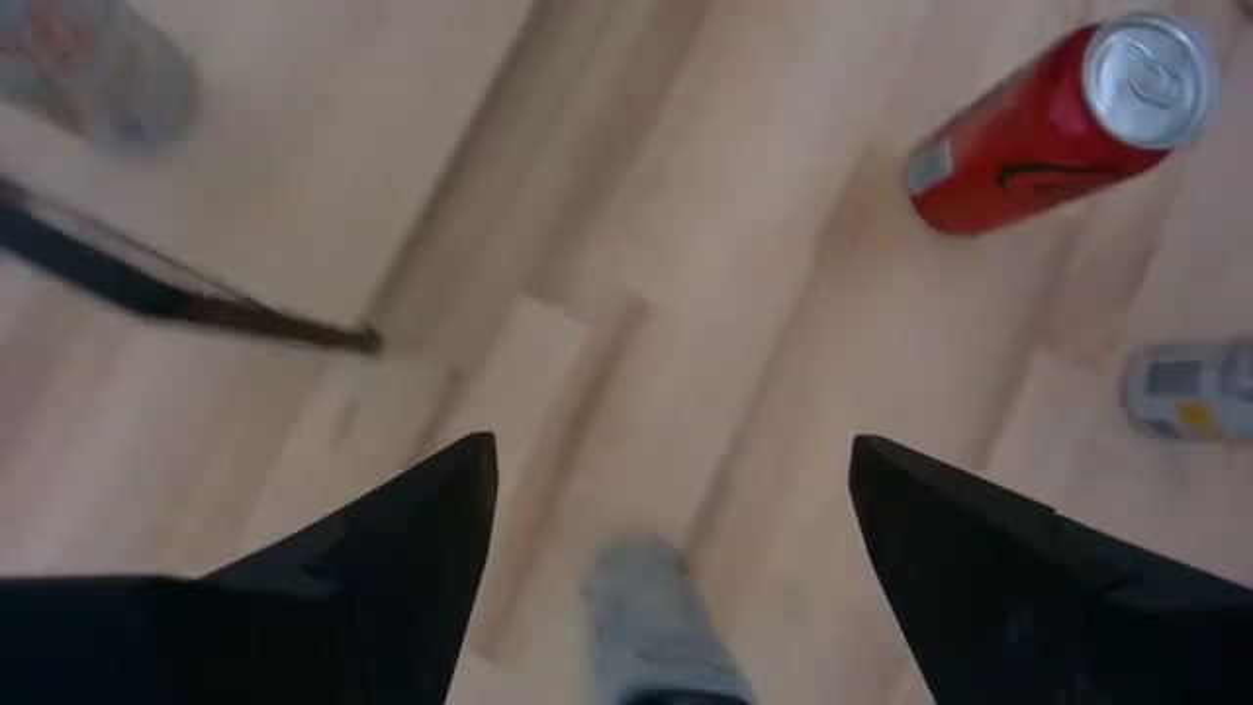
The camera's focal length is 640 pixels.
How far is the red can @ 1085,118 located from the white can @ 98,71? Around 371 mm, point to point.
For a two-finger grasp, how wide is the red can @ 1085,118? That'd be about 59 mm.
